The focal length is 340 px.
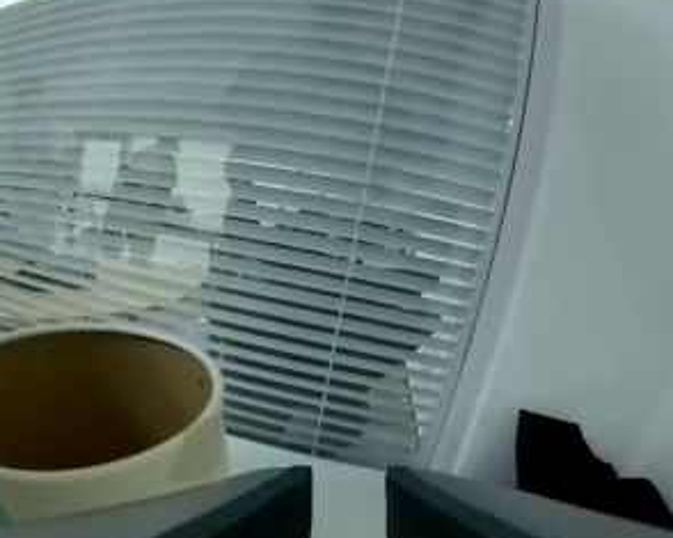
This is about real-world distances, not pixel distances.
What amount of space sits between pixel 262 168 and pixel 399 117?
180 mm

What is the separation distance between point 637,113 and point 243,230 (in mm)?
514

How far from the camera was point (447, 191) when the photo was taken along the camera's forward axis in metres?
0.400

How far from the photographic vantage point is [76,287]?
473mm

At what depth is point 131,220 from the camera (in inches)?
17.79

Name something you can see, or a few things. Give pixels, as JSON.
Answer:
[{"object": "container", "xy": [76, 452]}]

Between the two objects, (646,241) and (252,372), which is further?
(252,372)

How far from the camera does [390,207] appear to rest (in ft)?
1.349

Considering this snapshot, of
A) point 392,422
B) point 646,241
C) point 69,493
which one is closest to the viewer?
point 69,493

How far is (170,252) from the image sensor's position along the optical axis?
0.453 m

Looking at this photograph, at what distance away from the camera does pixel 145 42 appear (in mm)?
411

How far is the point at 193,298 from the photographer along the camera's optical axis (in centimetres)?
45.8

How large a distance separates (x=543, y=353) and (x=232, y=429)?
44.0 cm

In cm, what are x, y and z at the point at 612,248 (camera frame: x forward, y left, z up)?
(33.2, -31.6, 2.9)

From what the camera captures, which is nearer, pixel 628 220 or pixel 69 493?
pixel 69 493

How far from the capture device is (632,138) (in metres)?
0.322

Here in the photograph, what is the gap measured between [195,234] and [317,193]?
0.565 ft

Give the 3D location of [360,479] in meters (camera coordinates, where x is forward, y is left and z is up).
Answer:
(0.382, -0.028, -0.260)
